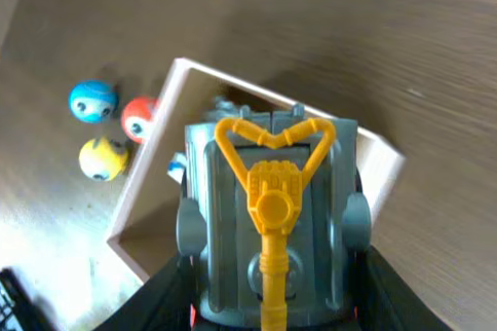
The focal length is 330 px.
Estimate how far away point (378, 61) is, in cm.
30.8
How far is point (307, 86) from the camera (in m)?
0.341
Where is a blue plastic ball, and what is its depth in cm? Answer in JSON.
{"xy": [92, 99], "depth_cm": 46.2}
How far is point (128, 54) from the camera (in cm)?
51.7
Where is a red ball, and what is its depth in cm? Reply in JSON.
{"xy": [138, 113], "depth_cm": 39.4}
